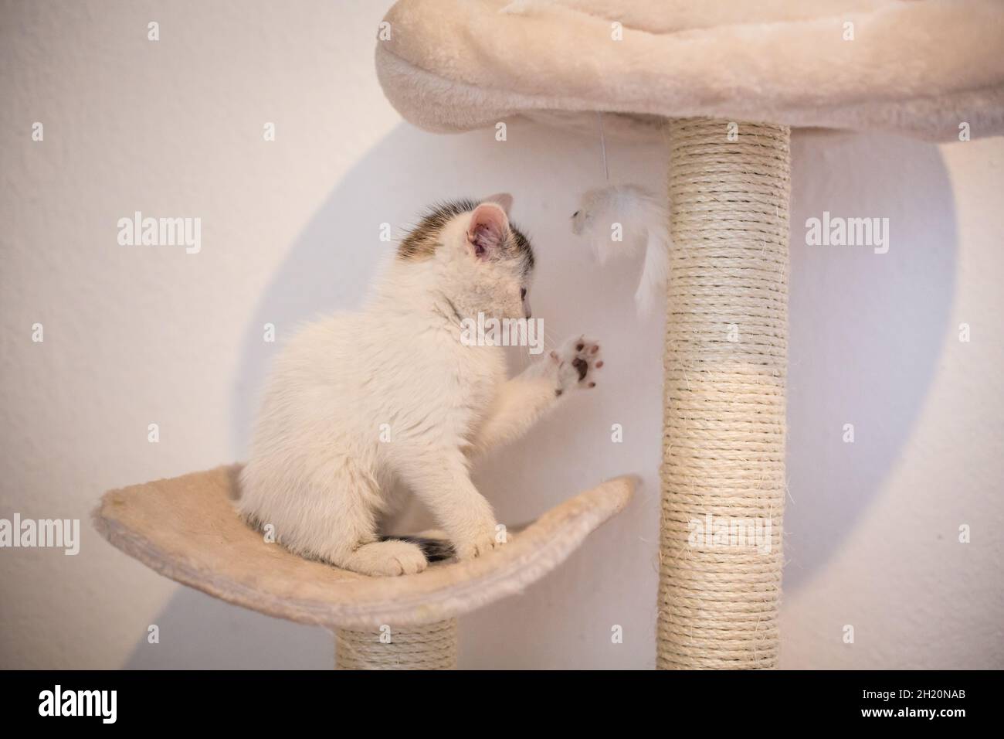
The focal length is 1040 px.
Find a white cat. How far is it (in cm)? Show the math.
Location: (404, 400)
Opposite edges: (295, 551), (521, 234)
Size in the image = √((521 − 295)² + (551 − 234)²) = 389 px
Physical size ≈ 24.0 cm
Distance = focal length × physical size ÷ size in the image = 1040 × 24.0 ÷ 389 = 64.2 cm
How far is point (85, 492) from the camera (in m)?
0.838
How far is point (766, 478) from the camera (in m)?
0.636
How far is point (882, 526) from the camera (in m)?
0.793
